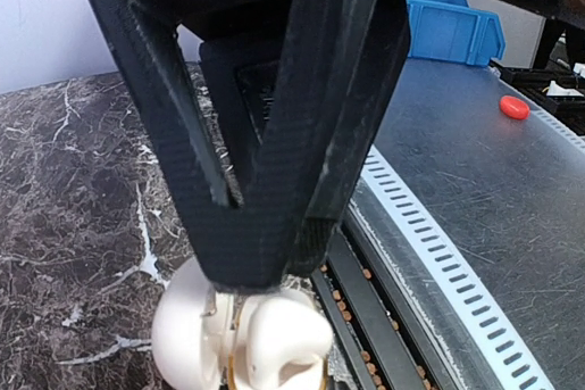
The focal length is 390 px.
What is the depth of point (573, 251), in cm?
28.8
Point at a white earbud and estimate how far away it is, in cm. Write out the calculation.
Pixel: (286, 329)
Endpoints: (246, 360), (320, 312)
Apparent size = sqrt((320 - 246)**2 + (360 - 312)**2) = 88 px
True size ~ 1.8 cm
Depth = focal length * true size / apparent size = 390 * 1.8 / 88 = 8.0 cm
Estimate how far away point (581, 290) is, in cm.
25.4
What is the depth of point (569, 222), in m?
0.320
